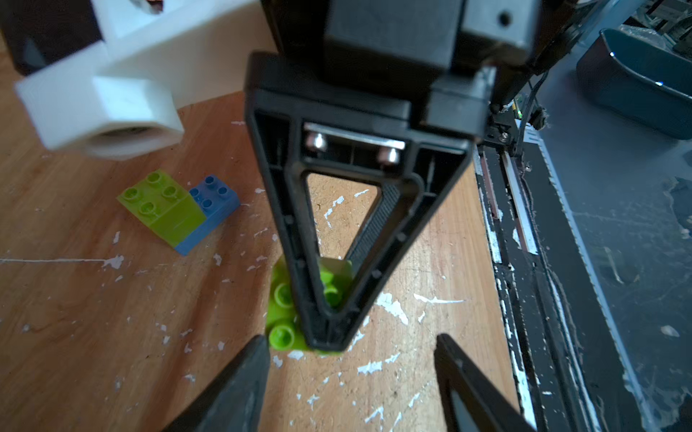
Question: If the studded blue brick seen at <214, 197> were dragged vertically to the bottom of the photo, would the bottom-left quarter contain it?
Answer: yes

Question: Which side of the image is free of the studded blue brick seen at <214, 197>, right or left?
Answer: right

